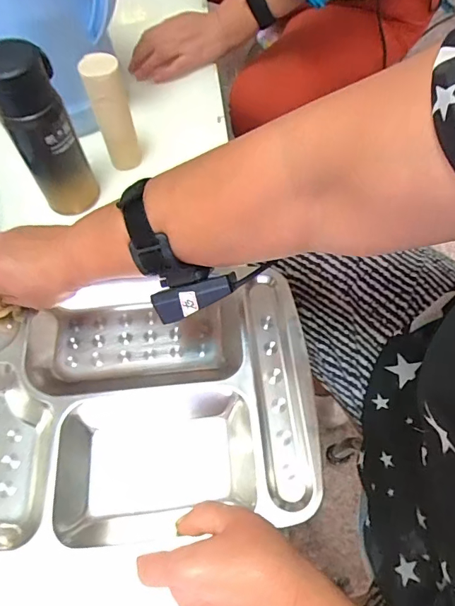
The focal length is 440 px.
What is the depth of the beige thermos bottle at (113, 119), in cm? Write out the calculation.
Edges: (93, 53), (132, 169)
Real span ≈ 14.3 cm
Apparent span = √((132 − 93)² + (169 − 53)²) = 122 px
Depth = focal length × real span / apparent span = 440 × 14.3 / 122 = 51.6 cm
